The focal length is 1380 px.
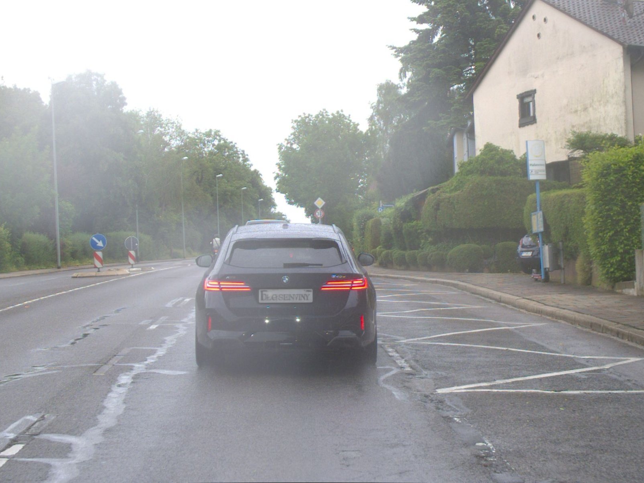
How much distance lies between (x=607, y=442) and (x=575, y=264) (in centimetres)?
2170

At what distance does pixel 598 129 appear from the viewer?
151ft

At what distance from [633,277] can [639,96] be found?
18.8m

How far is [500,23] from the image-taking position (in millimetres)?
60730

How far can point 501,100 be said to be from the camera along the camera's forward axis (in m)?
51.9

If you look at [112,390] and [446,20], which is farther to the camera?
[446,20]

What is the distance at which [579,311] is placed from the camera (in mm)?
22105

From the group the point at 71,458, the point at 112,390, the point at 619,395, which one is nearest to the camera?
the point at 71,458

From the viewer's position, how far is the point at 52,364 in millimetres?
15284

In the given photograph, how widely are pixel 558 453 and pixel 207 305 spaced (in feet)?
16.7

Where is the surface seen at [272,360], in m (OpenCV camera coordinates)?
(-0.47, 1.12, 13.11)

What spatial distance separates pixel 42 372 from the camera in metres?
13.9

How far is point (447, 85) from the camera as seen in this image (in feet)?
198

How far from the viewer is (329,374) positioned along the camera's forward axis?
1323 centimetres

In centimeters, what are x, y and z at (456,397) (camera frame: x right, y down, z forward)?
(115, 132, 1183)

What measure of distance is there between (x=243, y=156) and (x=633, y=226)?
14960mm

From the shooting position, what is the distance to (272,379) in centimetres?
1317

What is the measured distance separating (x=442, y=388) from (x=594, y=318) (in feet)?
27.2

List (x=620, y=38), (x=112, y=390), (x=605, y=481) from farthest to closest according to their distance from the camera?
(x=620, y=38)
(x=112, y=390)
(x=605, y=481)

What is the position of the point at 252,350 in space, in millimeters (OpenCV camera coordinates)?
(-655, 1035, 13117)

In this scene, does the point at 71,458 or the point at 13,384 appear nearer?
the point at 71,458

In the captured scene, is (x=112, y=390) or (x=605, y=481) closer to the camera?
(x=605, y=481)

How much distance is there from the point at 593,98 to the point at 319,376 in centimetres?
3496
